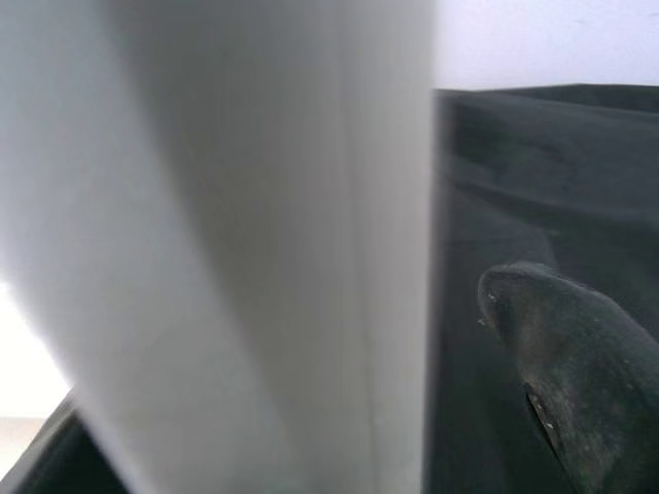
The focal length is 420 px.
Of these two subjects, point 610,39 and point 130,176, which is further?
point 610,39

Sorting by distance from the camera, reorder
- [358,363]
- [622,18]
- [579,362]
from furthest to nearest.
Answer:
[622,18] > [358,363] > [579,362]

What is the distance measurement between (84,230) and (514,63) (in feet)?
1.42

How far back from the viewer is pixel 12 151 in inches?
4.84

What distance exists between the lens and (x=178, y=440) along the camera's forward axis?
0.10m

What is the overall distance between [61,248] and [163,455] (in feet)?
0.24

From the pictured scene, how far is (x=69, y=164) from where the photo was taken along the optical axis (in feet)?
0.42

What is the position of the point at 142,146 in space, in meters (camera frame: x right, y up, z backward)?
(-0.062, 0.031, -0.137)

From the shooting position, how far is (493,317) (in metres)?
0.09

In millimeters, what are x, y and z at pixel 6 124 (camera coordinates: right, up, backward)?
(-96, 35, -124)

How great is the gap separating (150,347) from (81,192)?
0.05 m

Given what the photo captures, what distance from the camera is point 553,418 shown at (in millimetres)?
71

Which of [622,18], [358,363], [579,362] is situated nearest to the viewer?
[579,362]

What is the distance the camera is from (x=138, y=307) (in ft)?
0.40

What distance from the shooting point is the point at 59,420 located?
0.06m

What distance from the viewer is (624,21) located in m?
0.39

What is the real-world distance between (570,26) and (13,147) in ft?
1.50

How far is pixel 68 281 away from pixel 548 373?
0.432 ft

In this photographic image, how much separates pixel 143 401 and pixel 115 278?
4.0cm

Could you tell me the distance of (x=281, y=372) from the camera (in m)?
0.12

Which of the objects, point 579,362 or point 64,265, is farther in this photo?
point 64,265

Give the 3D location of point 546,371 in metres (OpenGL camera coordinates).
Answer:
(0.038, -0.023, -0.074)

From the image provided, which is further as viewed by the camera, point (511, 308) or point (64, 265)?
point (64, 265)
